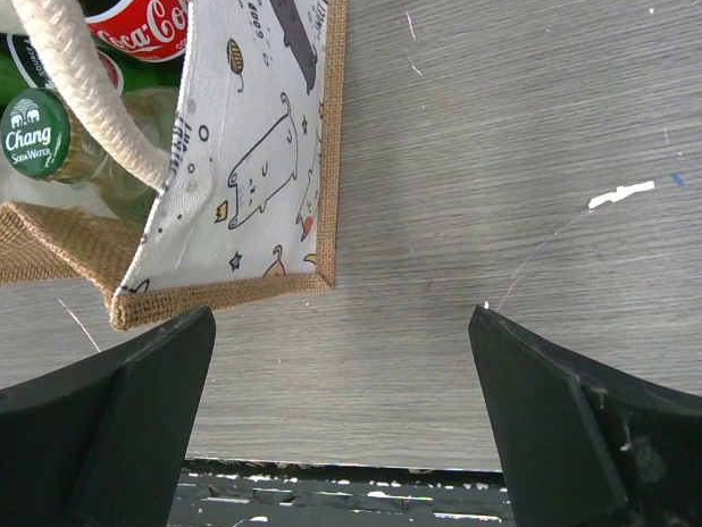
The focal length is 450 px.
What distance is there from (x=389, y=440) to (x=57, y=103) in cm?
24.4

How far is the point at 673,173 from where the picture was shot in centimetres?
22.6

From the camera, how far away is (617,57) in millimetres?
232

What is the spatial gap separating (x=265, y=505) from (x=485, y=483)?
0.15 m

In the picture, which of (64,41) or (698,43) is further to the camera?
(698,43)

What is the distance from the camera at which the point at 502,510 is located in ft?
0.85

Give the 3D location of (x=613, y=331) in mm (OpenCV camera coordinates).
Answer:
(141, 36, 238)

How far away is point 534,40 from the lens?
0.799 feet

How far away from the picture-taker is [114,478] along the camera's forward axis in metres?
0.09

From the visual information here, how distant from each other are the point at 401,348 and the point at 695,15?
230 mm

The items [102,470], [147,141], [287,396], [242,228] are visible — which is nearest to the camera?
[102,470]

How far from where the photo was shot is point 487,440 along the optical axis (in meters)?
0.26

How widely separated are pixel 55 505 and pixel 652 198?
0.27 meters

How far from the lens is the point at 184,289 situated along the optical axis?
0.544ft

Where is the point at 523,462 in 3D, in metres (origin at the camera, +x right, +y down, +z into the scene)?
(0.042, 0.048, 0.107)

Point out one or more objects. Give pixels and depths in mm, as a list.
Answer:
- red bottle label (142,17): 158 mm
- green bottle cap (33,134): 132 mm

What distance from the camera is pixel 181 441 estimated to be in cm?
12.1

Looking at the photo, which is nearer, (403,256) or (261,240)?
(261,240)
